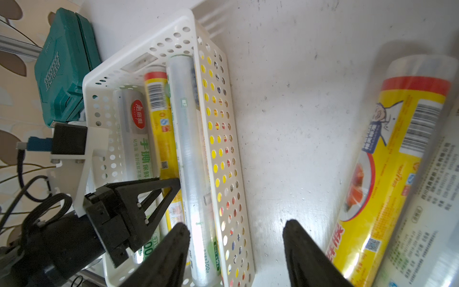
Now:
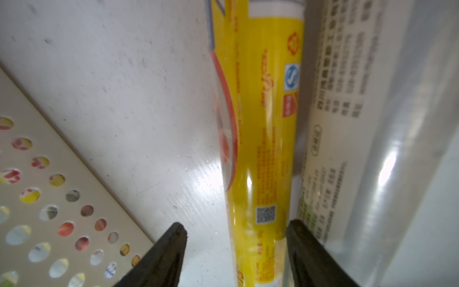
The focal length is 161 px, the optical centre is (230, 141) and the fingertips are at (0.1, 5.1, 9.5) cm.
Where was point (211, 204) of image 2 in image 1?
[309, 229]
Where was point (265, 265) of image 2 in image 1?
[357, 283]
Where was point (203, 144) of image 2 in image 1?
[323, 188]
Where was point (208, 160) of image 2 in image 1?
[321, 200]
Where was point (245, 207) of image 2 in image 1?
[358, 234]
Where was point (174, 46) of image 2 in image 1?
[330, 135]
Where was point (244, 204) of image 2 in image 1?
[359, 232]
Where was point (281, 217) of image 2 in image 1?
[380, 252]
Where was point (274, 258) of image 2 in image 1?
[365, 280]
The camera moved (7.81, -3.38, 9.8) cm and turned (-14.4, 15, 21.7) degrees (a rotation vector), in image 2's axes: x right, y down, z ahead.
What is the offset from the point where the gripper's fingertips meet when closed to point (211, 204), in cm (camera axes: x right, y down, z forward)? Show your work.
In image 1: (309, 229)
Lens distortion: small
Without the rotation = (309, 229) rotated by (14.4, -15, -21.7) degrees = (274, 155)
Disparity in x = 274 - 211 = 63 px
Pixels from centre = 274 - 230 = 44 px
Depth = (focal length * move right - pixels from centre * move ahead) / disparity = (161 * 7.81 - 44 * 9.8) / 63 = (1257.41 - 431.2) / 63 = 826.21 / 63 = 13.1 cm
Right of the camera ~ -1.6 cm
Down from the camera ~ 4.8 cm
Offset = (right, down, depth) - fingertips = (-1.6, 4.8, 13.1) - (0.1, 5.1, 9.5) = (-1.7, -0.3, 3.6) cm
Between the fingers? no
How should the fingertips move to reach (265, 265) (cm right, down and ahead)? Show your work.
In image 1: (357, 283)
Lens distortion: small
Without the rotation = (357, 283) rotated by (14.4, -15, -21.7) degrees = (314, 176)
Disparity in y = 176 - 265 = -89 px
Pixels from centre = 176 - 141 = 35 px
Depth = (focal length * move down - pixels from centre * move ahead) / disparity = (161 * (-3.38) - 35 * 9.8) / (-89) = (-544.18 - 343) / (-89) = -887.18 / (-89) = 10.0 cm
Right of the camera ~ 2.1 cm
Down from the camera ~ 7.2 cm
Offset = (right, down, depth) - fingertips = (2.1, 7.2, 10.0) - (0.1, 5.1, 9.5) = (2.0, 2.1, 0.5) cm
Between the fingers? no
